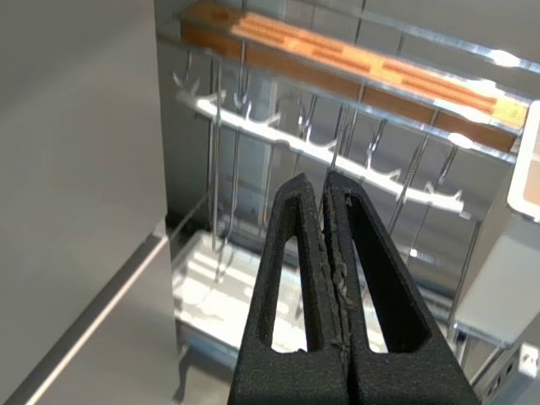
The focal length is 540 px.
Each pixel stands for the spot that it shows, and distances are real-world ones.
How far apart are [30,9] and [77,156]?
0.360 feet

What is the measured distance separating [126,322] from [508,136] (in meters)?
0.40

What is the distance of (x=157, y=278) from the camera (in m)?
0.58

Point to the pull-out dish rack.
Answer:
[433, 38]

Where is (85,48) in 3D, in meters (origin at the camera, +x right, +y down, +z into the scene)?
(-0.111, -0.093, 0.325)

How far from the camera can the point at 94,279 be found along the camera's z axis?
44.7 cm

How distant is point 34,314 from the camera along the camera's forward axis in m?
0.38

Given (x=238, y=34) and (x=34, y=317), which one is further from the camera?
(x=238, y=34)

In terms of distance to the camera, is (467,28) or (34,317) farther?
(467,28)

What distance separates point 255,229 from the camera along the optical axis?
93.1 centimetres

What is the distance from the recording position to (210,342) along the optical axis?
759 millimetres

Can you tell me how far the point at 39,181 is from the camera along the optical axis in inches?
12.97

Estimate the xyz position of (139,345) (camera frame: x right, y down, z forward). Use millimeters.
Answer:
(-146, 158, 596)

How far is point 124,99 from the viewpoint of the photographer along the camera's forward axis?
390 millimetres

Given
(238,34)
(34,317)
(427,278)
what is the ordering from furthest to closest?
1. (427,278)
2. (238,34)
3. (34,317)

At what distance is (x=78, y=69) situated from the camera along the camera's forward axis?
0.33 m

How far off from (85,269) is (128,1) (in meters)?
0.20

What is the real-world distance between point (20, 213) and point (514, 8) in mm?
583
